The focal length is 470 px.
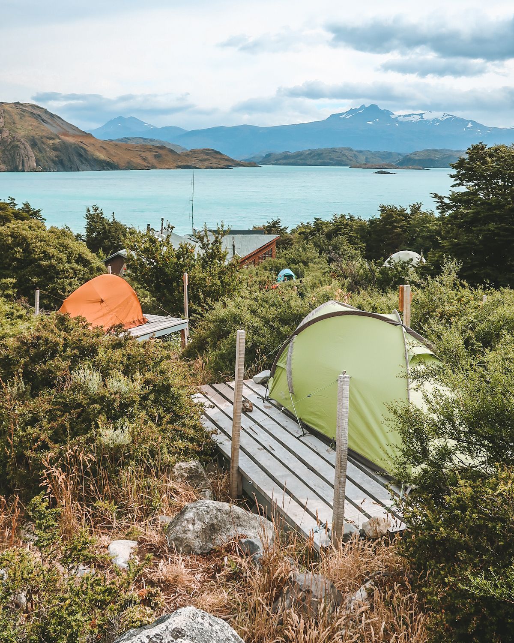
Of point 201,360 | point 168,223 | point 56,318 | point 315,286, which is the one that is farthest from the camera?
point 168,223

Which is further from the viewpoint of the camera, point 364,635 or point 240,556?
point 240,556

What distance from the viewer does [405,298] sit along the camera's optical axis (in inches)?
259

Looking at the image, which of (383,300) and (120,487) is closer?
(120,487)

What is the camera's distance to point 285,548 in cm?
355

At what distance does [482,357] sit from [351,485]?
1994mm

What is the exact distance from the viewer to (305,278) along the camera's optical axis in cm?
1401

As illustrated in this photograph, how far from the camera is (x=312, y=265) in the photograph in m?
30.5

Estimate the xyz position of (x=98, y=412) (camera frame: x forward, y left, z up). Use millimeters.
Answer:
(4691, 1591, -915)

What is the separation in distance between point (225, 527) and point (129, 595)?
1228mm

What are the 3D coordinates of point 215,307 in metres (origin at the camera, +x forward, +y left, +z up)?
(11.53, 1.02, 0.33)

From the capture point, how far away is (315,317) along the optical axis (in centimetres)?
657

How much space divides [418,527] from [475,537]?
0.37 m

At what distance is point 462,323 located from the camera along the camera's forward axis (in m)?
6.50

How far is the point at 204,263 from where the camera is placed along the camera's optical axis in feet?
54.4

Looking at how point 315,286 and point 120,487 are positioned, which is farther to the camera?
point 315,286

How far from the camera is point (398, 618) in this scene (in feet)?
9.17

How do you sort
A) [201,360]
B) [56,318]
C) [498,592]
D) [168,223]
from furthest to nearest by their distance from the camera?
[168,223] > [201,360] > [56,318] > [498,592]

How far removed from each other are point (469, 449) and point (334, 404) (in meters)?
2.83

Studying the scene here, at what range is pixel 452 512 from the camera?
2.63m

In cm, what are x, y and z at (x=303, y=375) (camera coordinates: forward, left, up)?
(634, -64, -73)

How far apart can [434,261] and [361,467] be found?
15406 mm

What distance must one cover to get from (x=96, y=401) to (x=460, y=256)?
16.9 m
